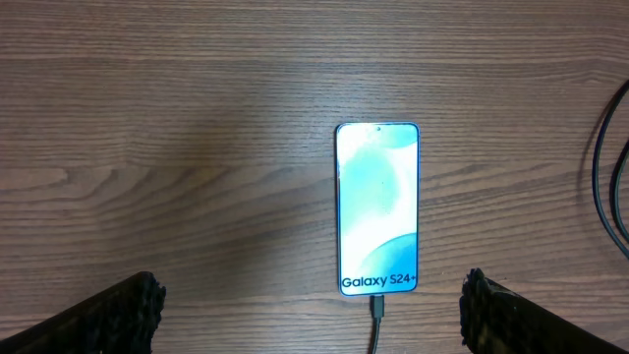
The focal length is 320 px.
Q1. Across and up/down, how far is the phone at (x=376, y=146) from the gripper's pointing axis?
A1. 5.5 cm right; 2.8 cm down

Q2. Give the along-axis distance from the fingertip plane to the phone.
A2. 19.7 cm

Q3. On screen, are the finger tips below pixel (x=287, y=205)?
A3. yes

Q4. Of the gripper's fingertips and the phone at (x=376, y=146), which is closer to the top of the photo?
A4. the phone at (x=376, y=146)

